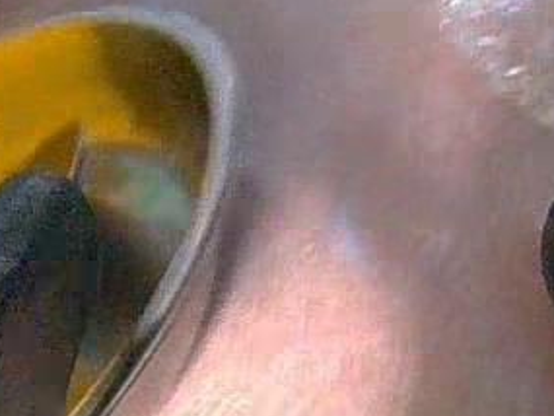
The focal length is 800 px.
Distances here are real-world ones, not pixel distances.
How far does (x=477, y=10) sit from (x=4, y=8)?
9.14 inches

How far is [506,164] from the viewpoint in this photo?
0.14 m

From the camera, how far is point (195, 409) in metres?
0.14

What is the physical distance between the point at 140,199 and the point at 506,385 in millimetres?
92

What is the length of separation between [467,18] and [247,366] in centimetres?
7.3

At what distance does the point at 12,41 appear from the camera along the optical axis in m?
0.20

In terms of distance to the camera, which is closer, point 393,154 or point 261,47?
point 393,154

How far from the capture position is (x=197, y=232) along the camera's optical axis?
0.407ft

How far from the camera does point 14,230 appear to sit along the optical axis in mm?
85

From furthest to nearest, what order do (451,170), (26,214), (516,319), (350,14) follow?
(350,14), (451,170), (516,319), (26,214)

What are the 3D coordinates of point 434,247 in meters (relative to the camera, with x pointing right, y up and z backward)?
(0.028, -0.007, -0.139)

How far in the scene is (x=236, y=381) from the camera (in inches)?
5.44

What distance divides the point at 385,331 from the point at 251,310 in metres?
0.03

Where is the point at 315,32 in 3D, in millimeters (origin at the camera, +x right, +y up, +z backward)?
(10, 46, -205)

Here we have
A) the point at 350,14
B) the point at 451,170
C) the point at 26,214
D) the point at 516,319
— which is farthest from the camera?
the point at 350,14

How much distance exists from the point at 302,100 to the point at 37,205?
0.10 meters

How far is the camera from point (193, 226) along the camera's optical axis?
0.12m

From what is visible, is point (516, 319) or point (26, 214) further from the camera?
point (516, 319)

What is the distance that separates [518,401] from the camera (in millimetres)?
114

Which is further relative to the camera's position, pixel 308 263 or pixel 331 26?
pixel 331 26

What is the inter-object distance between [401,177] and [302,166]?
24mm

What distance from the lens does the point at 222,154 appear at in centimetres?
13.6

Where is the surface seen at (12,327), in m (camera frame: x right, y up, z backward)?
(-0.024, -0.011, -0.073)
